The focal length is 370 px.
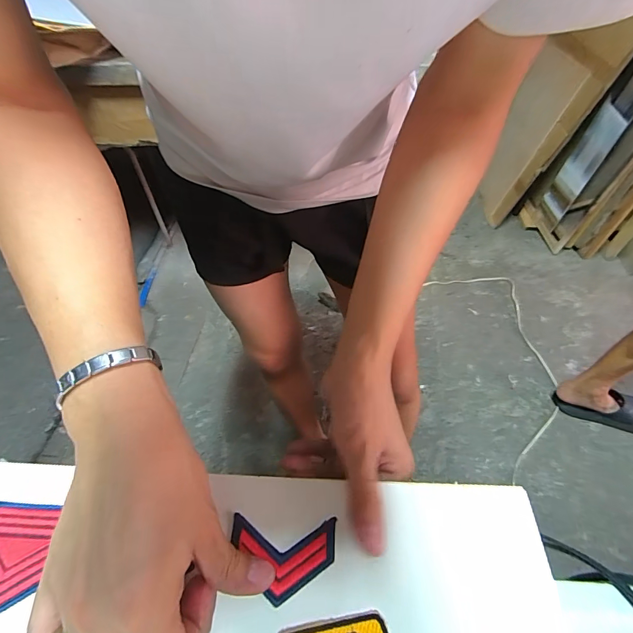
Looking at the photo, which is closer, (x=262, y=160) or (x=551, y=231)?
(x=262, y=160)

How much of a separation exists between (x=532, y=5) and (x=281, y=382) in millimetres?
627

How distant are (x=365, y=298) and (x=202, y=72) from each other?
0.182 meters

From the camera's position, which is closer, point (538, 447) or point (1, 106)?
point (1, 106)

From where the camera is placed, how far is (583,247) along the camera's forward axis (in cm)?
152.9

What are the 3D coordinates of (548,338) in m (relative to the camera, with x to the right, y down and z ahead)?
(0.767, 0.071, 1.234)

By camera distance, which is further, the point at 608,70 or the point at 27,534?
the point at 608,70

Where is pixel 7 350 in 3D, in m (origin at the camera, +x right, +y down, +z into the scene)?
(-1.081, 0.118, 1.310)

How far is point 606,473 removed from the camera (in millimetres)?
974

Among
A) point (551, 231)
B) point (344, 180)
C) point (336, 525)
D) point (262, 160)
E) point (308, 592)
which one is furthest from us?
point (551, 231)

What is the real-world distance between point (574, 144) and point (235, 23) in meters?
1.801

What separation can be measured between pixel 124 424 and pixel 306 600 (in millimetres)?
146

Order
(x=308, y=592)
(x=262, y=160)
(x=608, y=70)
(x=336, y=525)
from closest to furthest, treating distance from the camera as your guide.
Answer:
1. (x=308, y=592)
2. (x=336, y=525)
3. (x=262, y=160)
4. (x=608, y=70)

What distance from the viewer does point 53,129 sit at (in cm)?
24.6

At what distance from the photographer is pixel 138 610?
0.526ft

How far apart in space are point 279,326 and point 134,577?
450 mm

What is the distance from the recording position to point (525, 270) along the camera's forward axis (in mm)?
1481

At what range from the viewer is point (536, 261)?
4.940ft

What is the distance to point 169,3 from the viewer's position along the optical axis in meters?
0.172

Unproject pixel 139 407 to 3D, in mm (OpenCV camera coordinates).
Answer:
(-93, 47, 195)

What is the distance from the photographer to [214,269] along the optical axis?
530 mm

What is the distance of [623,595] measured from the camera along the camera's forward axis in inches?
8.73

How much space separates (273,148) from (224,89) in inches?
2.20
